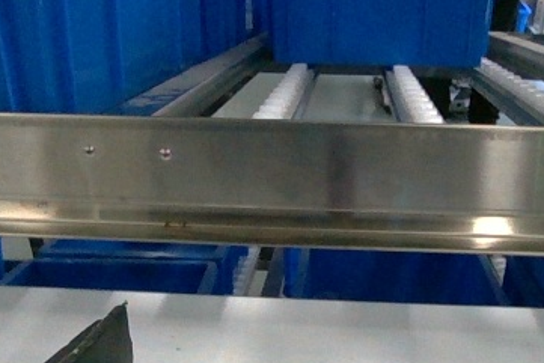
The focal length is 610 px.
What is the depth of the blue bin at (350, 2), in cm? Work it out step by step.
True size ≈ 32.2 cm
Opposite edges: (270, 1), (490, 6)
Size in pixels = √((490 − 270)² + (6 − 1)²) = 220 px
Distance = focal length × true size / size in pixels = 610 × 32.2 / 220 = 89.3 cm
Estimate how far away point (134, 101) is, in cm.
47.2
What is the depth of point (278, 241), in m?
0.454
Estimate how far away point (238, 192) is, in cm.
43.9
